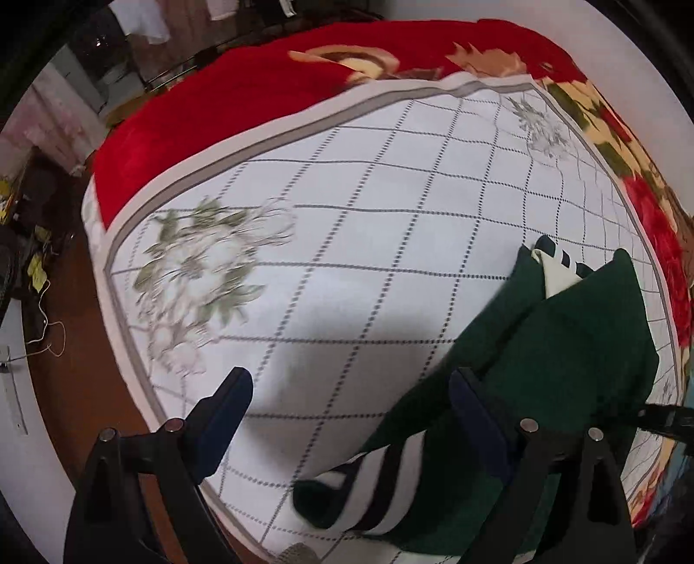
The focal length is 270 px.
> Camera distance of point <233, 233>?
7.9 inches.
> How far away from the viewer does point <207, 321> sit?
7.3 inches.
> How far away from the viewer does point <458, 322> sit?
7.9 inches.
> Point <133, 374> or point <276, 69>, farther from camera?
Point <276, 69>.
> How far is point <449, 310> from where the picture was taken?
8.0 inches.
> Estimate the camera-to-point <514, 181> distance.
9.5 inches.
